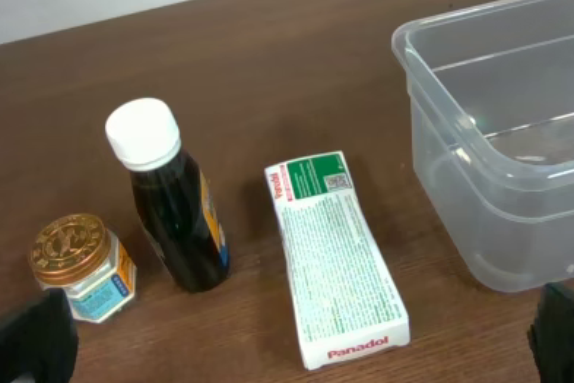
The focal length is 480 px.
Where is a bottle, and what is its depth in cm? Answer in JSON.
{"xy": [168, 180], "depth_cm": 22.0}
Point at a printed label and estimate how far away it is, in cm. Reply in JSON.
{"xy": [213, 224], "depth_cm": 25.6}
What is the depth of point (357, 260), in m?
0.240
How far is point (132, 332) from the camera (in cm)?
25.7
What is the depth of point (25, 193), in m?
0.355
